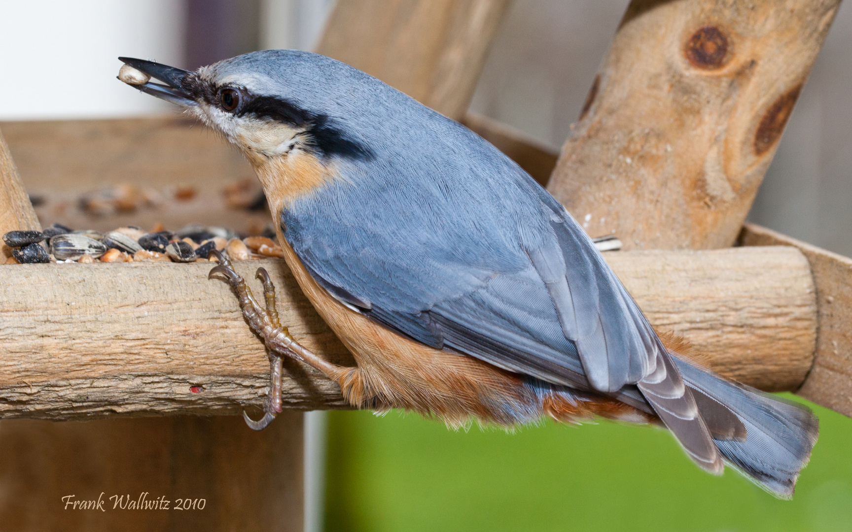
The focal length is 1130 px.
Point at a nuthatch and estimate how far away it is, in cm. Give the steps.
Pixel: (457, 270)
Opposite edges: (124, 60), (789, 494)
Apparent size = sqrt((789 - 124)^2 + (494 - 60)^2) = 794 px
Real size: about 12.7 cm
Distance = focal length * real size / apparent size = 1130 * 12.7 / 794 = 18.1 cm
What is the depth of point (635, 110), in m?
0.23
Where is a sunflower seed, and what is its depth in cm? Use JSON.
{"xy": [75, 247], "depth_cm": 20.2}
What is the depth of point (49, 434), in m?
0.21
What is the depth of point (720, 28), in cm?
22.7
